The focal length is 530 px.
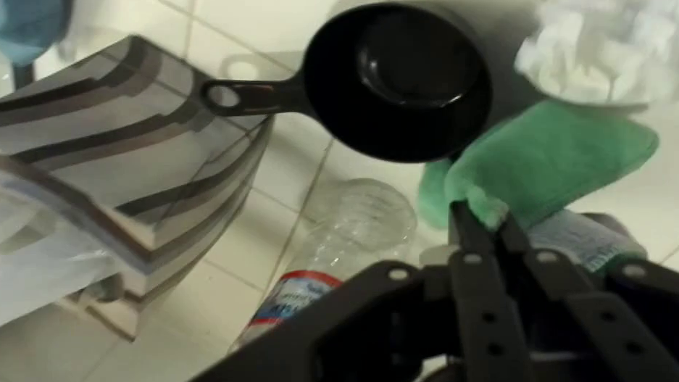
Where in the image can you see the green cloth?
(558, 154)

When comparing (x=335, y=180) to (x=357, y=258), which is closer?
(x=357, y=258)

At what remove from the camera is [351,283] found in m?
0.118

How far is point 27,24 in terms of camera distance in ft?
1.144

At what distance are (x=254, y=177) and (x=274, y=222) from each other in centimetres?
4.3

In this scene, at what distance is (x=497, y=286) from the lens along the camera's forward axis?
0.110m

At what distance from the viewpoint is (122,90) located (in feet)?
1.076

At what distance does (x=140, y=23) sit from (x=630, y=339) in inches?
14.24

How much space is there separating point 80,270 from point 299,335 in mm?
223

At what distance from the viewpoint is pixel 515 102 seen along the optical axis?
0.299 meters

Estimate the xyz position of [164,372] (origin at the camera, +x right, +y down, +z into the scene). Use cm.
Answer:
(-16.9, 17.7, 54.5)

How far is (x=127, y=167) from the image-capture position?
0.954 feet

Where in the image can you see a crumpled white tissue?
[601,53]

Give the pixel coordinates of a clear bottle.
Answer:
(301,291)

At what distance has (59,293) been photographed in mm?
280

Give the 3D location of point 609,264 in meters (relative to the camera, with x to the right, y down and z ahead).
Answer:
(0.064, 0.018, 0.122)

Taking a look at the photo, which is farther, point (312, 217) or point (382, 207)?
point (312, 217)

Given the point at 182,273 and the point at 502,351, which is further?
the point at 182,273

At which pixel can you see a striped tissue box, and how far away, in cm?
[137,131], 30.9 cm

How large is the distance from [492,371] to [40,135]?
10.80 inches

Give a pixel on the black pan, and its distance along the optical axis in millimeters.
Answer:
[399,88], 313 millimeters

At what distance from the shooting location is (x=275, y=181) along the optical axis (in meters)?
0.404
